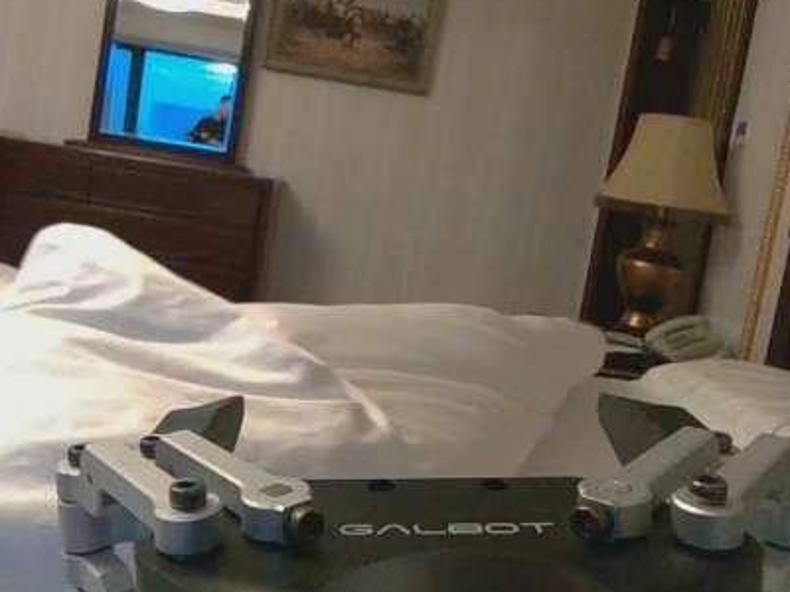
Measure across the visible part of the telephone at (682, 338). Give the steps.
Actual size ≈ 20.1 cm
Edge pixels: (644, 338), (717, 338)
Apparent size = 717 − 644 = 73 px
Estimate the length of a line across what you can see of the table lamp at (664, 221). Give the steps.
Actual size ≈ 57.5 cm
Edge pixels: (649, 116), (675, 291)
Apparent size = √((675 − 649)² + (291 − 116)²) = 177 px
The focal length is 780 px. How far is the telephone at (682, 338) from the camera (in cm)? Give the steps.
Distance = focal length × actual size ÷ apparent size = 780 × 20.1 ÷ 73 = 214.8 cm
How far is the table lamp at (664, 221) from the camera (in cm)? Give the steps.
Distance = focal length × actual size ÷ apparent size = 780 × 57.5 ÷ 177 = 253.4 cm
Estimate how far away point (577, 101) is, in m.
3.81
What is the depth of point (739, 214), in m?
2.50
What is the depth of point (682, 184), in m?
2.40
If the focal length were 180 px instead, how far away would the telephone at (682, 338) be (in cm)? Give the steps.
Distance = focal length × actual size ÷ apparent size = 180 × 20.1 ÷ 73 = 49.6 cm
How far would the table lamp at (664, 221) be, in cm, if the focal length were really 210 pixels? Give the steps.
Distance = focal length × actual size ÷ apparent size = 210 × 57.5 ÷ 177 = 68.2 cm
